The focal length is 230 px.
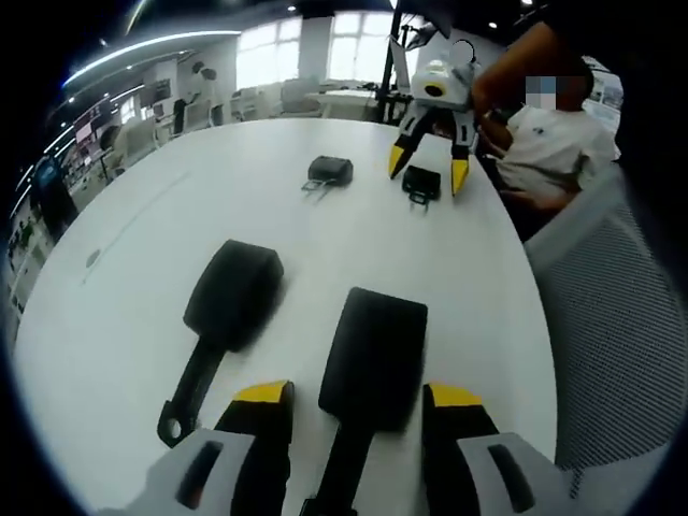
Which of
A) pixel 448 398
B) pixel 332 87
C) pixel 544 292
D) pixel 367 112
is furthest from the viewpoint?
pixel 332 87

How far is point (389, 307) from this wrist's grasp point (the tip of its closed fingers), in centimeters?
4.7

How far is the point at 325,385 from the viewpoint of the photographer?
106 millimetres

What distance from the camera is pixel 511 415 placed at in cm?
11.1

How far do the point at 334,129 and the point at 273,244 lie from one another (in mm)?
457

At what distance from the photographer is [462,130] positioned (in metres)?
0.232

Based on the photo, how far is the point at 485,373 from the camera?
0.438ft

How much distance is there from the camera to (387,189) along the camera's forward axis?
0.928 ft

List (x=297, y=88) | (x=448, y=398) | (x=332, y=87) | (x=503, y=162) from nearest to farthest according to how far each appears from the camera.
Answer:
(x=448, y=398)
(x=503, y=162)
(x=297, y=88)
(x=332, y=87)

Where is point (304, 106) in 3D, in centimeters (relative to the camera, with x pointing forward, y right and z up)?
(258.1, -70.3, 248.7)

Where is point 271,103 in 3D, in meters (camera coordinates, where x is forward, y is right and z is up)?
(3.236, -1.572, 3.357)

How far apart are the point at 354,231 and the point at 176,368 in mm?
197

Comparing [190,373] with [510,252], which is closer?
[190,373]

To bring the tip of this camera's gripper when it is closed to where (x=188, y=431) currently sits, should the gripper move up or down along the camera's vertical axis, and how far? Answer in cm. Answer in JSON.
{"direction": "down", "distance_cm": 3.7}

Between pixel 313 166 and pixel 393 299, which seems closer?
pixel 393 299

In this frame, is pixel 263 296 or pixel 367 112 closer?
pixel 263 296

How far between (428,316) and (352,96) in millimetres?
2317

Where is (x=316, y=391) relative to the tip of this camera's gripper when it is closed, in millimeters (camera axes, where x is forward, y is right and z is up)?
(8, -25, -9)

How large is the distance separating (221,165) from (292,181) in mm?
187

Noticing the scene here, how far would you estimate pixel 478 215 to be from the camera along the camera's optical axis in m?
0.267

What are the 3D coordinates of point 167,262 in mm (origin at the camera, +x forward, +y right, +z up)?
(179, -193, 16)

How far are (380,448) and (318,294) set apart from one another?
0.380 feet

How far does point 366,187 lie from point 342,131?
12.50 inches

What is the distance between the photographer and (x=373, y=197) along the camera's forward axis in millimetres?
267

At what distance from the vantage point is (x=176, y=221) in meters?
0.223

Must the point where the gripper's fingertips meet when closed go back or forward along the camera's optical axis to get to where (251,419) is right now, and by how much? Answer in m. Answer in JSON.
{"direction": "back", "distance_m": 0.046}

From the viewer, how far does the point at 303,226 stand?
0.222m
